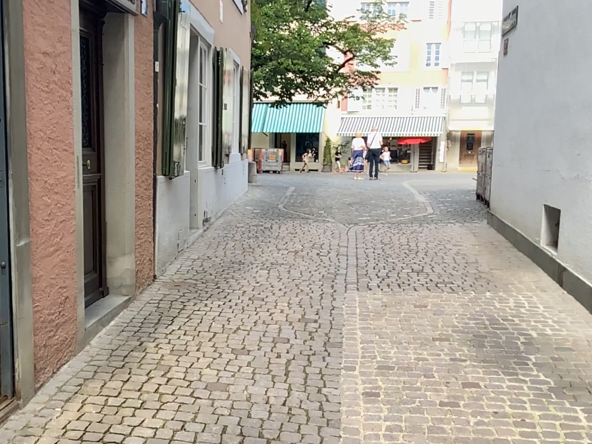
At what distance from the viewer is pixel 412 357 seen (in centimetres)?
440

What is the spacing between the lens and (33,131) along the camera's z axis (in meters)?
3.60

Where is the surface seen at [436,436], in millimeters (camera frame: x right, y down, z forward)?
(621, 949, 3366)

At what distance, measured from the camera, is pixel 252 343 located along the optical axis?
4.56 meters

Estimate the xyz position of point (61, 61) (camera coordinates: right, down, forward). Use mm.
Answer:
(-1215, -836, 3850)

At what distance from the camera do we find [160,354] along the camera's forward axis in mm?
4276

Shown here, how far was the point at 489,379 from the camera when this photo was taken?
408 centimetres

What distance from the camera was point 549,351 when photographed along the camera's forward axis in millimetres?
4606

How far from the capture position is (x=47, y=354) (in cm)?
379

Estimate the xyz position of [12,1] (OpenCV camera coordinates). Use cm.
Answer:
(-128, -100, 335)

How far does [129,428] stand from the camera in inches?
129

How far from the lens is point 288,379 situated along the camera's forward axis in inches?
158
